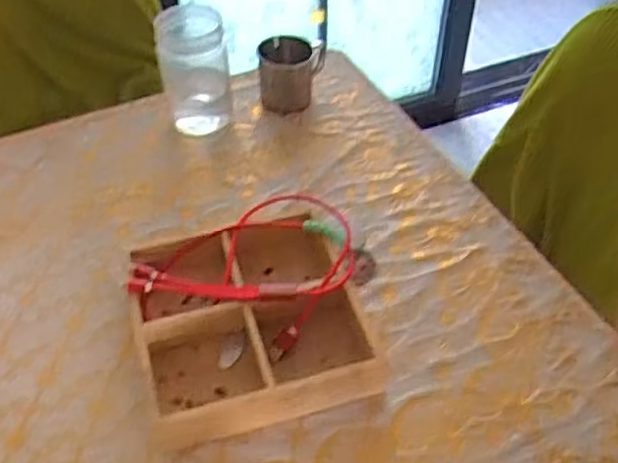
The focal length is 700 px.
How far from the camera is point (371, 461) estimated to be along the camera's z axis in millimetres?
578

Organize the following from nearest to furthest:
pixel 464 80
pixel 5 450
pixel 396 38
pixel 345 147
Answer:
pixel 5 450 < pixel 345 147 < pixel 396 38 < pixel 464 80

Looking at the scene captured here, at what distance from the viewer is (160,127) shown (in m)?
0.89

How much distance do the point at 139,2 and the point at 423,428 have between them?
3.254ft

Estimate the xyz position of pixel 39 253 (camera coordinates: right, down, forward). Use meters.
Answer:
(-0.285, 0.024, 0.740)

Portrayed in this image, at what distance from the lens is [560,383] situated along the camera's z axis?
2.060ft

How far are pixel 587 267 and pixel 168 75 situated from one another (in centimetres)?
60.2

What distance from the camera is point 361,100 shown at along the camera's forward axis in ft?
3.05

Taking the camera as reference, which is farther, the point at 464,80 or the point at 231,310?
the point at 464,80

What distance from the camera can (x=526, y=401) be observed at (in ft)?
2.02

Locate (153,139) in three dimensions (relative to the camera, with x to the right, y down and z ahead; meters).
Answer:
(-0.194, -0.115, 0.874)

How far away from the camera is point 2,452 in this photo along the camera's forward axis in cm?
58.7

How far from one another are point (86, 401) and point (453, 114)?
1720 millimetres

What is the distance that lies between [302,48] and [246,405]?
0.50 m

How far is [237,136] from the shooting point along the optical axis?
874 mm

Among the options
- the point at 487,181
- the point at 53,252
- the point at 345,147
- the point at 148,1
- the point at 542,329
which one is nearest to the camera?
the point at 542,329

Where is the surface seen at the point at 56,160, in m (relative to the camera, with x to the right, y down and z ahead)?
(-0.304, -0.086, 0.843)

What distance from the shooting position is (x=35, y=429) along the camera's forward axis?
60.0 centimetres

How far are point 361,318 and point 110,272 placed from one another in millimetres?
262

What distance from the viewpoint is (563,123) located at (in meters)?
0.87

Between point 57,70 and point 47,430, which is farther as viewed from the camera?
point 57,70

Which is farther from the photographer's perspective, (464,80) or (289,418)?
(464,80)

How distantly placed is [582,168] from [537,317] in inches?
12.00
